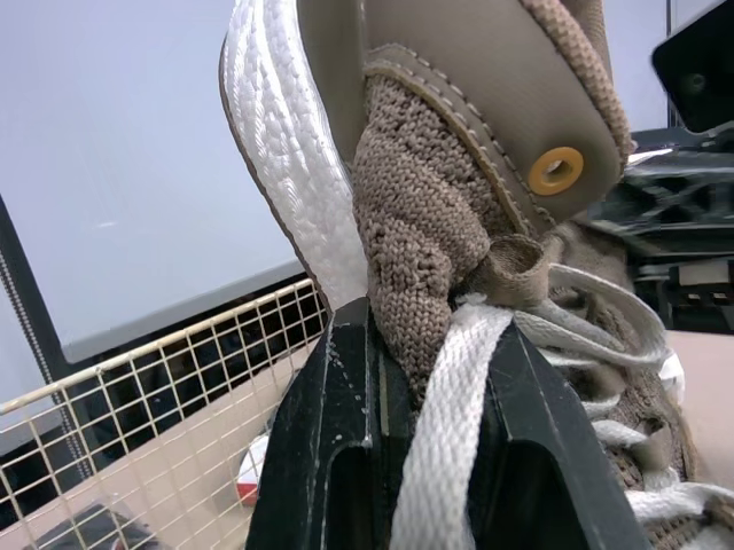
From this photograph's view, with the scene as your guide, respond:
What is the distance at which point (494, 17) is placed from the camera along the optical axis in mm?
69

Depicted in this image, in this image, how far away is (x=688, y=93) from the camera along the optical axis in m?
0.16

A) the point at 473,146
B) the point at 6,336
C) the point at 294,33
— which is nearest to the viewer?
the point at 473,146

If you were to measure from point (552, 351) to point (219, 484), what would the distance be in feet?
1.36

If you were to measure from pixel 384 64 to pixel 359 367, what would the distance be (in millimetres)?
49

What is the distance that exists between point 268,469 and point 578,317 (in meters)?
0.06

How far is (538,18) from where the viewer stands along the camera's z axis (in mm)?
68

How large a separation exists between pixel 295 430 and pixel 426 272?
0.097 ft

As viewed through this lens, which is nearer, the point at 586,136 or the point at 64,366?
the point at 586,136

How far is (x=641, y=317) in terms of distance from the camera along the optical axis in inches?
3.71

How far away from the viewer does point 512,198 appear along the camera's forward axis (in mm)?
74

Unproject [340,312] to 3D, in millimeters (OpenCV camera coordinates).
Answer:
(-5, 8, 78)

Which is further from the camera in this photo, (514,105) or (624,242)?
(624,242)

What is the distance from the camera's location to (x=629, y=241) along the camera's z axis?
11.8 centimetres

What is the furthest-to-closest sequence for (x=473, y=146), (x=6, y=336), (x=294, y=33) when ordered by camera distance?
1. (x=6, y=336)
2. (x=294, y=33)
3. (x=473, y=146)

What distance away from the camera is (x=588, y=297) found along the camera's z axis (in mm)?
94

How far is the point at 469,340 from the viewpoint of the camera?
0.218 ft

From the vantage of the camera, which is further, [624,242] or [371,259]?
[624,242]

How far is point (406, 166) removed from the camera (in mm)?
70

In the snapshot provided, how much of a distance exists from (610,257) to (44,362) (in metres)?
0.68

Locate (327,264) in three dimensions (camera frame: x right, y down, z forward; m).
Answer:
(-0.010, -0.001, 0.116)

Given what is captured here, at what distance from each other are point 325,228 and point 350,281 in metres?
0.01

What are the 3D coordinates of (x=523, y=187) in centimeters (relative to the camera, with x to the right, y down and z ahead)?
(2.6, -1.4, 7.5)
